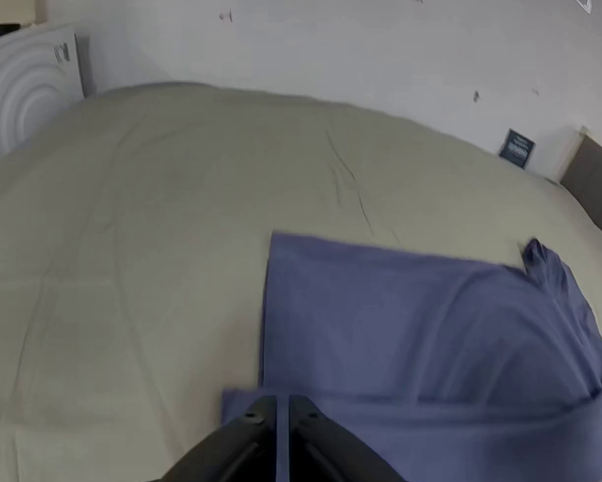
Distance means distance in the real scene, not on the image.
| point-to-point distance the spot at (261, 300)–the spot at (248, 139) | 388 mm |
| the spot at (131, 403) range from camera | 174 mm |
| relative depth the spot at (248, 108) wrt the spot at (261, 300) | 445 mm |
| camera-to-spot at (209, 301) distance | 260 mm |
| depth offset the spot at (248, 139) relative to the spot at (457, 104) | -385 mm |
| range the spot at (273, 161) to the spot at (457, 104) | 900 mm |
